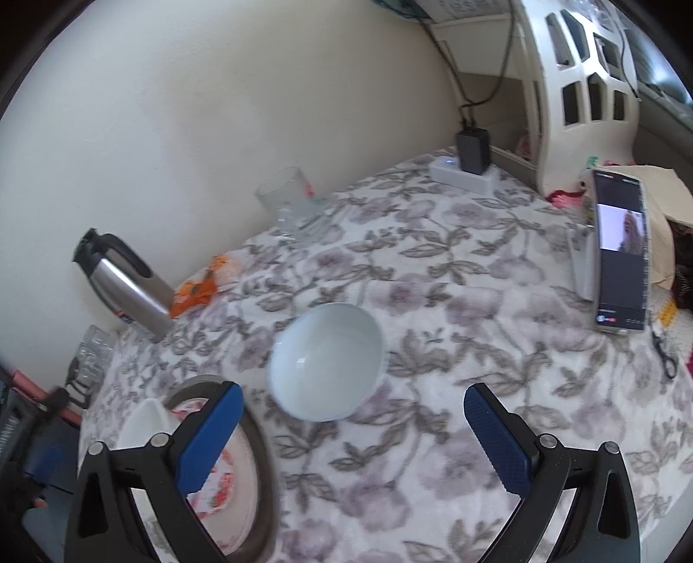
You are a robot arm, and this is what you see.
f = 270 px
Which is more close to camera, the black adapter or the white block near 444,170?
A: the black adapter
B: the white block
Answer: A
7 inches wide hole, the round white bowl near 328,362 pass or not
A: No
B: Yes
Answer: B
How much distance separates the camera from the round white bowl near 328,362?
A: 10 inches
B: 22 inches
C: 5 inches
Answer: A
